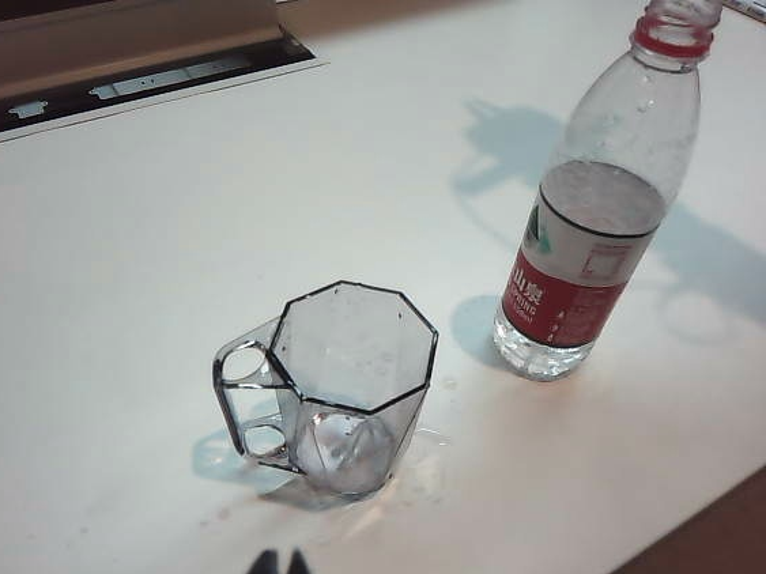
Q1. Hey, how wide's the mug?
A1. around 9.7 centimetres

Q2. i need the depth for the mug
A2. around 35.0 centimetres

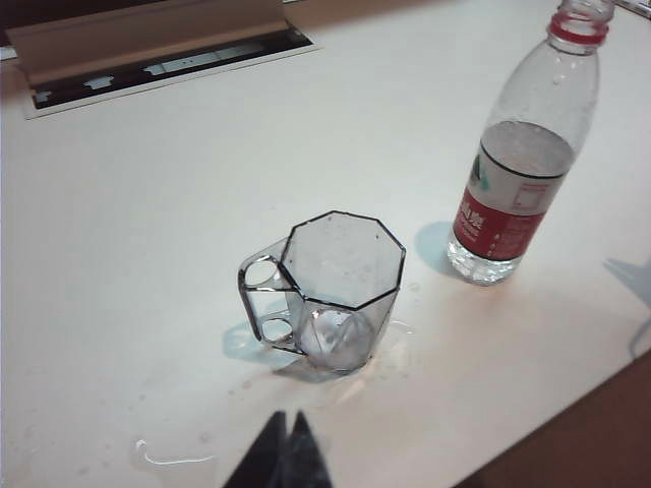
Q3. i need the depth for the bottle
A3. around 29.4 centimetres

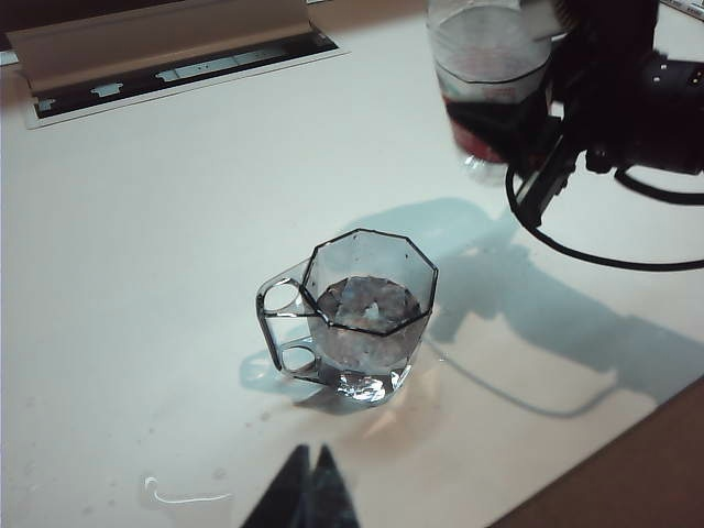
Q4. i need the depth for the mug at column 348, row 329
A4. around 27.7 centimetres

